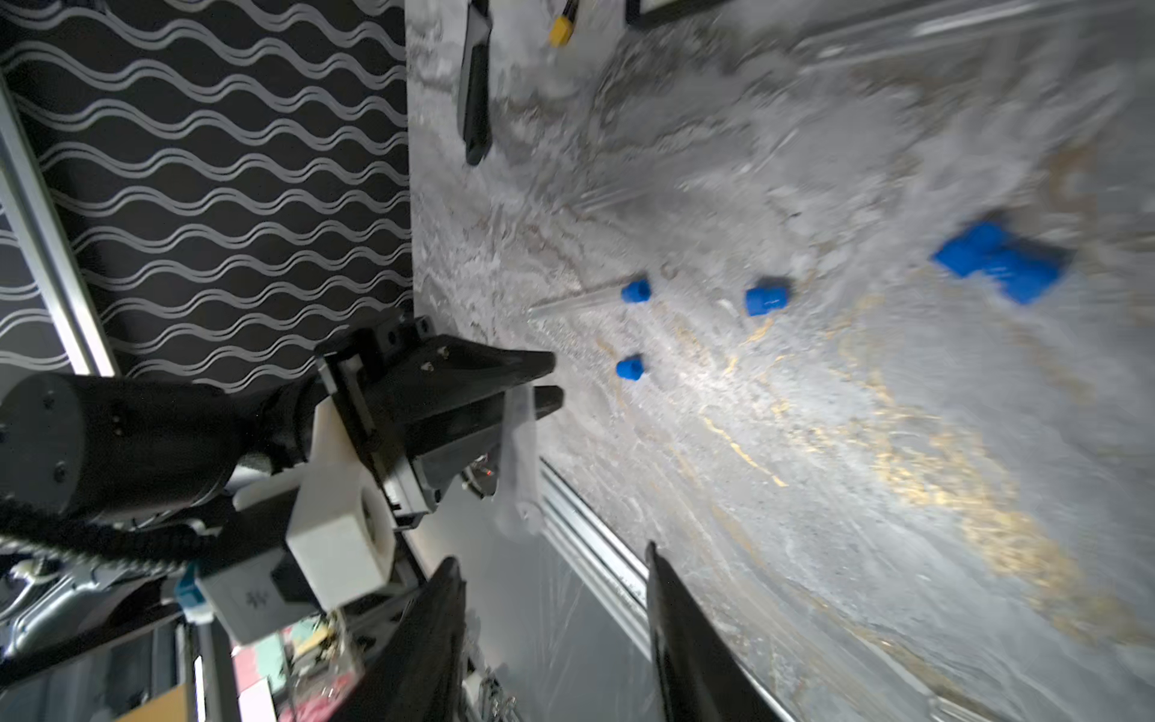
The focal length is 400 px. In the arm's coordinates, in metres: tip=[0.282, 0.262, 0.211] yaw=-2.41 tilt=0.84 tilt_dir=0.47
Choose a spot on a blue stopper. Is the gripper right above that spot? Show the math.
Blue stopper: at (635, 294)
Where the gripper would land: (830, 381)
Offset right in the picture ≈ -0.131 m
Offset up in the picture ≈ 0.033 m
Picture right, in the arm's axes = (cos(yaw), sin(yaw)) = (cos(-2.41), sin(-2.41)) = (-0.744, -0.668)
Picture up, in the arm's axes = (-sin(yaw), cos(yaw)) = (0.668, -0.744)
Move = offset right × picture right + offset up × picture up = -0.131 × (-0.744, -0.668) + 0.033 × (0.668, -0.744) = (0.120, 0.063) m
Target = tip + move = (0.282, 0.262) + (0.120, 0.063) = (0.402, 0.325) m
Length of the move = √(0.120² + 0.063²) = 0.136 m
Lined up (within 0.02 m)? 0.136 ≥ 0.02, so no
